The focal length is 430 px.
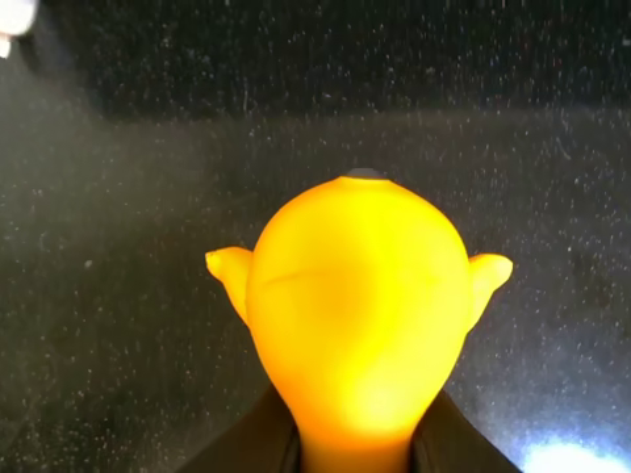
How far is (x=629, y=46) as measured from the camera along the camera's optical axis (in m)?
0.217

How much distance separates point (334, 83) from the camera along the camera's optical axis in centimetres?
23.8

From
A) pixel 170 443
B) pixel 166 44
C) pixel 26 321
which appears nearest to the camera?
pixel 170 443

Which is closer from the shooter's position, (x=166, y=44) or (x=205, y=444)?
(x=205, y=444)

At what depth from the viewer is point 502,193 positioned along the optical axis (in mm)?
208

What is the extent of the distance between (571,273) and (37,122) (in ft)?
1.008

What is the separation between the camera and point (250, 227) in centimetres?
22.5

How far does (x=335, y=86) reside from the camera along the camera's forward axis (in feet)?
0.780

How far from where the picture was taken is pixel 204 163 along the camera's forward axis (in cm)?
23.8

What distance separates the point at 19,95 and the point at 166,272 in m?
0.155

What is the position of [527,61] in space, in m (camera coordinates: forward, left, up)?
(0.224, -0.115, 0.095)

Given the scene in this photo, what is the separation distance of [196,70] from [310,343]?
22.8cm

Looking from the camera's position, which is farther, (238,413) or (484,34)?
(484,34)

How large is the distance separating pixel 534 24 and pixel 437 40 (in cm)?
5.4

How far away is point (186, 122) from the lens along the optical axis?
0.809 ft

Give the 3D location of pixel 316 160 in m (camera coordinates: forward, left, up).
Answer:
(0.228, -0.001, 0.040)

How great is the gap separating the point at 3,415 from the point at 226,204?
6.04 inches

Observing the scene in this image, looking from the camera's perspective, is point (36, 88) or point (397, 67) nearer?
point (397, 67)

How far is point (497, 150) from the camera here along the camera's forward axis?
0.703 ft

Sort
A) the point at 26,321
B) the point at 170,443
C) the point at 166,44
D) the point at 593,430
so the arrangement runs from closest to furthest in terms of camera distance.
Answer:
1. the point at 593,430
2. the point at 170,443
3. the point at 26,321
4. the point at 166,44

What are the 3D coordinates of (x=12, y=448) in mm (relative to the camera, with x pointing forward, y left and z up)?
(214, 148, -104)

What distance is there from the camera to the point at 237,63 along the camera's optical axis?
251 mm

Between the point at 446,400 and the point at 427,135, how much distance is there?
0.172 meters
